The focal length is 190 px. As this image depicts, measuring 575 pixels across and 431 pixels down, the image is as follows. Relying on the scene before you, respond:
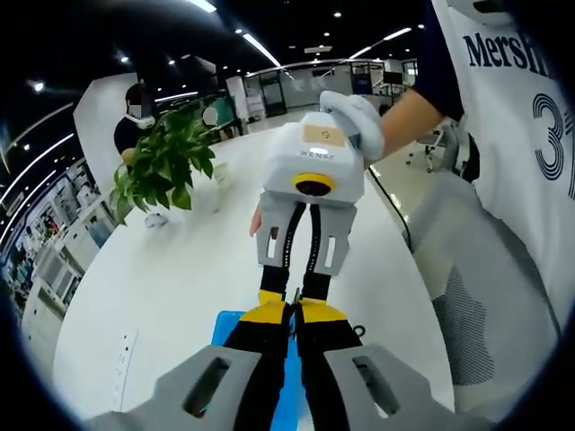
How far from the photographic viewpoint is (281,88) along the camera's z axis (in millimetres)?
5194

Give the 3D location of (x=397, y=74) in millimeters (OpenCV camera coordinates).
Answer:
(2654, -3531, 3177)

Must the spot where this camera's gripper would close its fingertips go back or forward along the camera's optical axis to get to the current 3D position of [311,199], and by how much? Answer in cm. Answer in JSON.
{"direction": "forward", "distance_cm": 4.0}

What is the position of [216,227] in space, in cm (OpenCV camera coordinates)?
(-20.9, 3.1, 50.8)

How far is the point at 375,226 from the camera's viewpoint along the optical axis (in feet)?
1.294

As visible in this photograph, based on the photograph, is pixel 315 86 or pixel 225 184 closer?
pixel 225 184

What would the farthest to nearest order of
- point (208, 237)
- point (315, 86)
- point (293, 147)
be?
point (315, 86) → point (208, 237) → point (293, 147)

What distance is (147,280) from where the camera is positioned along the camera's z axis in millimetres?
378

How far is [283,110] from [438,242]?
6.511 metres

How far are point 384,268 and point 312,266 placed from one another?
8.68 inches

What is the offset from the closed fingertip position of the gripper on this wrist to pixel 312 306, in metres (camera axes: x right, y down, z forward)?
(0.009, -0.004, -0.010)

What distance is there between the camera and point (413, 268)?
288 mm

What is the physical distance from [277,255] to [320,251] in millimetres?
37

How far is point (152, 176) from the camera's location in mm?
399

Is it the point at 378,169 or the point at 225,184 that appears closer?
the point at 225,184

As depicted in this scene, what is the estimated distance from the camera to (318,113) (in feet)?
0.386

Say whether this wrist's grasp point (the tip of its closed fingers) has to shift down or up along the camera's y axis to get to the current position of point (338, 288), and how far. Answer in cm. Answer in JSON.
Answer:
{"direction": "down", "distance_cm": 6.4}

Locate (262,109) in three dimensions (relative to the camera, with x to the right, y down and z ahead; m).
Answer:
(-0.957, -3.607, 5.665)

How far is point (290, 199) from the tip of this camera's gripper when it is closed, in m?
0.088

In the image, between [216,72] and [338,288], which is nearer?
[338,288]

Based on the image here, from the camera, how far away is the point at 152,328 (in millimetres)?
266

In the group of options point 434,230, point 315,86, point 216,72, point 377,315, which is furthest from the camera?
point 315,86

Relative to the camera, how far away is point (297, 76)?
193.45 inches

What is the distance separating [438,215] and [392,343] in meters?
0.243

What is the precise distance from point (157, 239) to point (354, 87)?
6258 mm

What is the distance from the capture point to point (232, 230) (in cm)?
48.5

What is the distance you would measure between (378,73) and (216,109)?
5550 millimetres
